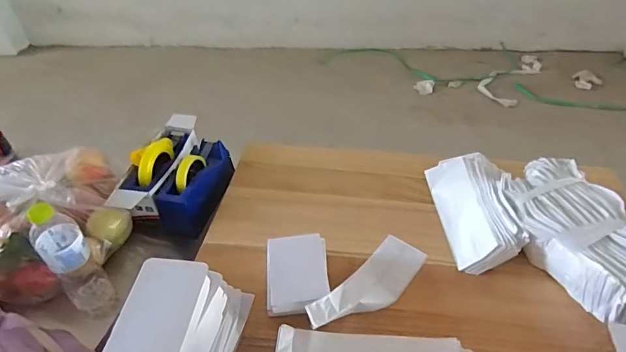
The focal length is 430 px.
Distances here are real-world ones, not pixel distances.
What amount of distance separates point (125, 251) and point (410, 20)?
210.9 centimetres

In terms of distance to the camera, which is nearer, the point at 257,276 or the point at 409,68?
the point at 257,276

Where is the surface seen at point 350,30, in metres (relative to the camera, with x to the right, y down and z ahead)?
(0.224, -0.871, 2.562)

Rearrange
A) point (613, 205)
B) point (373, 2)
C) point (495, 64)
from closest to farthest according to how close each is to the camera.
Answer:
point (613, 205), point (495, 64), point (373, 2)

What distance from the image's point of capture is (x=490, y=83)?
6.840 feet

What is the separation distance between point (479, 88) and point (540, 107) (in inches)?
11.07

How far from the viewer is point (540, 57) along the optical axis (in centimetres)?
225.6

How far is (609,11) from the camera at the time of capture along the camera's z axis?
2.21 meters

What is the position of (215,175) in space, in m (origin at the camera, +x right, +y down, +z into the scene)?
(-0.203, -0.002, 0.893)

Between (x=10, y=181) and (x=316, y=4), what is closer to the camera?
(x=10, y=181)

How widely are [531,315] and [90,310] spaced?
0.73 meters

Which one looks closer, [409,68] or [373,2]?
[409,68]

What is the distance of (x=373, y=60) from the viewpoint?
2314mm

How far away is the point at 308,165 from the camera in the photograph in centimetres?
91.4

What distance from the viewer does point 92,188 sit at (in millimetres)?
831

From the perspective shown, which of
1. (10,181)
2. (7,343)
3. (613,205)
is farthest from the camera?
(10,181)

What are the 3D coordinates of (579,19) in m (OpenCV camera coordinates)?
(1.405, -0.827, 2.262)

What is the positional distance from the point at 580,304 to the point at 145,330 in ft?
1.98

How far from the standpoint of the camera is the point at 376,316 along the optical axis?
65.5 centimetres

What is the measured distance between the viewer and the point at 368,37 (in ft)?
8.31

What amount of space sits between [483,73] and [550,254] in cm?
171.0

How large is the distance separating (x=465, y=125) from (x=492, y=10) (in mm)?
969

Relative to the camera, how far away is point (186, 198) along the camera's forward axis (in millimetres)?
812
